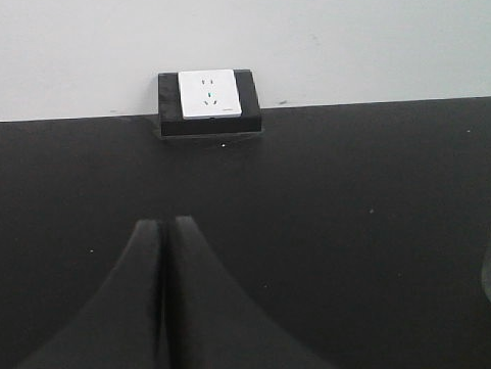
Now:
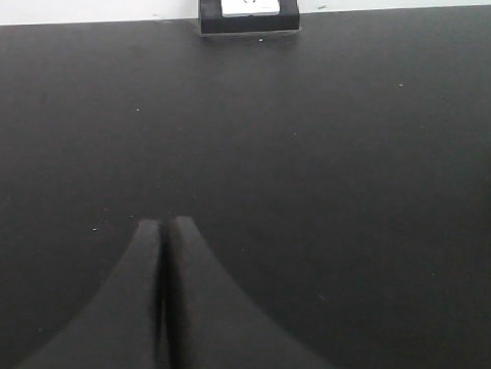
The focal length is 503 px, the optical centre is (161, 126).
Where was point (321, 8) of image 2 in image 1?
[281, 104]
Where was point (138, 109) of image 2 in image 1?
[93, 248]
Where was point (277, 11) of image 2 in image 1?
[238, 114]
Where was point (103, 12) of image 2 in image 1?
[57, 109]
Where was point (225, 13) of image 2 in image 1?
[185, 116]
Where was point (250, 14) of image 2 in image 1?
[211, 117]
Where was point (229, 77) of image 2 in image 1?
[192, 197]
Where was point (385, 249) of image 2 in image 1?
out of view
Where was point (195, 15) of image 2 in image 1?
[155, 112]
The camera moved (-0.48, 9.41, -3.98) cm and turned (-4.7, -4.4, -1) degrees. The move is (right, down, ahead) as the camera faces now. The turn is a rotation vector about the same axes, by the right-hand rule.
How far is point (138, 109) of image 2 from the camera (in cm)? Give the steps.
In image 1: (93, 248)
Lens distortion: small
Corrected for the turn = (93, 248) rotated by (4.7, 4.4, 1) degrees = (131, 203)
Disparity in y = 203 − 109 = 94 px
Pixels from centre = 203 − 126 = 77 px
Depth = (focal length × move down − pixels from centre × move ahead) ÷ disparity = (503 × 9.41 − 77 × (-3.98)) ÷ 94 = (4733.23 − (-306.46)) ÷ 94 = 5039.69 ÷ 94 = 53.6 cm
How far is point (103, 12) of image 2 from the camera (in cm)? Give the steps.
In image 1: (57, 109)
Lens distortion: small
Corrected for the turn = (57, 109) rotated by (4.7, 4.4, 1) degrees = (97, 66)
Disparity in y = 66 − 12 = 54 px
Pixels from centre = 66 − 126 = -60 px
Depth = (focal length × move down − pixels from centre × move ahead) ÷ disparity = (503 × 9.41 − (-60) × (-3.98)) ÷ 54 = (4733.23 − 238.8) ÷ 54 = 4494.43 ÷ 54 = 83.2 cm
